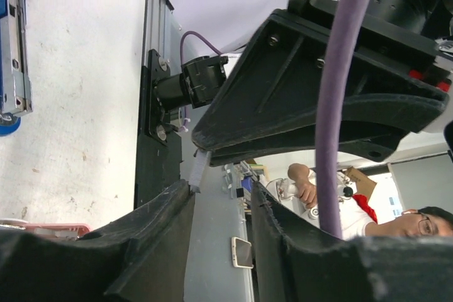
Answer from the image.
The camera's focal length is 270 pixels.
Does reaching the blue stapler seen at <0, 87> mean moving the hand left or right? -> left
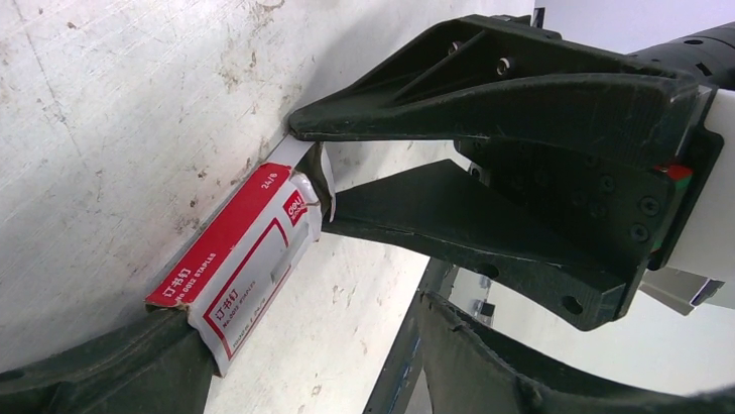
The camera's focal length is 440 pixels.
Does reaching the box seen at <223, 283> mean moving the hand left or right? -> left
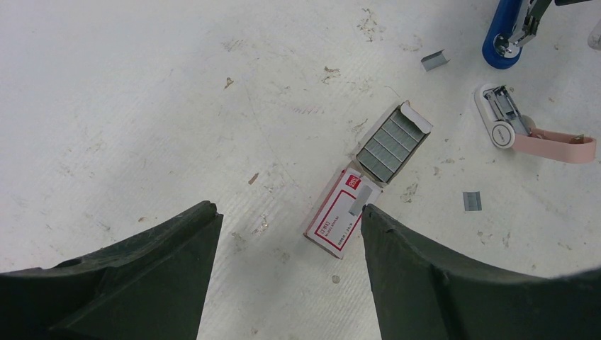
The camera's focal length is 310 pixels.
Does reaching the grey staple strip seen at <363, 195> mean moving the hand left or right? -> right
